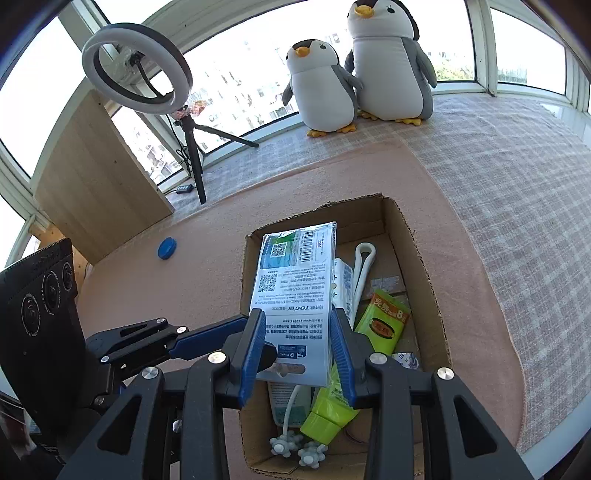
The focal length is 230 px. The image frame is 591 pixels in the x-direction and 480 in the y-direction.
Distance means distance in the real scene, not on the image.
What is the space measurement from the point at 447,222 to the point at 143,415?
32.2 cm

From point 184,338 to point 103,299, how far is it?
613mm

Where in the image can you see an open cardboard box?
(425, 266)

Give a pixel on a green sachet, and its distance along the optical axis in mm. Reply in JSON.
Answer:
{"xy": [384, 318], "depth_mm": 201}

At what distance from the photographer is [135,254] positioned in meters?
0.502

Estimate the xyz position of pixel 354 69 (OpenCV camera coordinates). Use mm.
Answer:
(119, -385, 340)

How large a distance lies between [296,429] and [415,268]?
194 millimetres

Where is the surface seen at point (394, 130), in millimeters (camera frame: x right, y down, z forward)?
(193, -250, 373)

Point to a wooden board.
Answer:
(92, 177)

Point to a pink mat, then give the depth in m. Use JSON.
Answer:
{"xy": [185, 266], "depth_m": 0.384}

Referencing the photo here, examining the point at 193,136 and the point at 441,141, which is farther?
the point at 193,136

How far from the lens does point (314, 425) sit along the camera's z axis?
13.9cm

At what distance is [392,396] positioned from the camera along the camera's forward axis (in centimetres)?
5.7

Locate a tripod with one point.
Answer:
[137, 67]

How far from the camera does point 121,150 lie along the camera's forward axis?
36.9cm

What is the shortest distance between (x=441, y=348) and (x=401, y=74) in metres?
0.435

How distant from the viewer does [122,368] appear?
0.107 m

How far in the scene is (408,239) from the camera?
7.54 inches

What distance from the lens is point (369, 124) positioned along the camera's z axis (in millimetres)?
408

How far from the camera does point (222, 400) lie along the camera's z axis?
0.209ft

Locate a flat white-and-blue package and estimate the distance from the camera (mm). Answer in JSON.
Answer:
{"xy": [296, 277], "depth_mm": 143}

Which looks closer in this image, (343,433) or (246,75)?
(343,433)

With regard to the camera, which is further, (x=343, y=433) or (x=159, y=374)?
(x=343, y=433)
